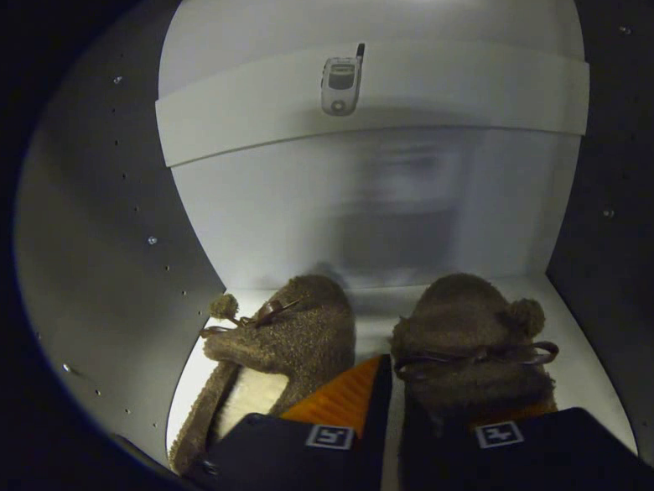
[request] Tell me the depth offset from the white shoe cabinet at (586, 365) to point (563, 188). Roughly is fine.
[reply] 4cm.
[request] How far is the white cross rail at (460, 88) from where the picture was taken? Roughly is fine.
[reply] 13cm.
[request] camera to point (239, 267) distance pls
Roughly is fine.
[reply] 28cm.
[request] Need depth of point (599, 198) from the camera. Roughly is fine.
[reply] 11cm.
[request] Can you estimate how far the white cross rail at (460, 88) is from the white shoe cabinet at (586, 365)? Roughly is fine.
[reply] 23cm.
